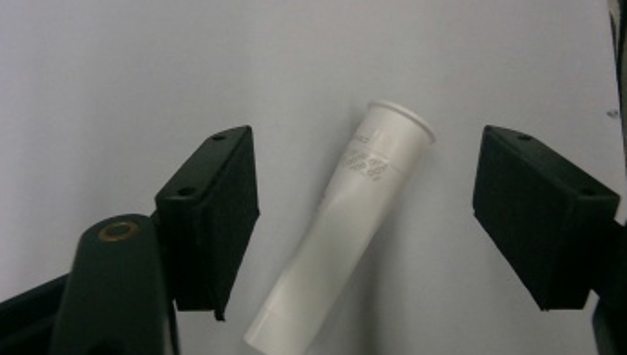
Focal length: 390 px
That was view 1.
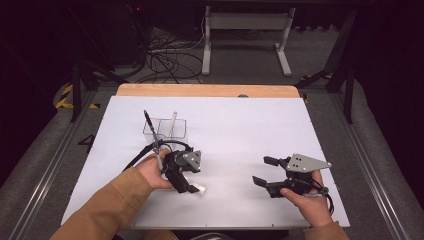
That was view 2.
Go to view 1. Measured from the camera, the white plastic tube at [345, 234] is 0.128 m away.
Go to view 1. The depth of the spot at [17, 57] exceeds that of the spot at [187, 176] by 0.074 m.
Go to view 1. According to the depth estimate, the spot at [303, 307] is 0.127 m from the camera.
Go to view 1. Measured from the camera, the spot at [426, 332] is 0.145 m away.
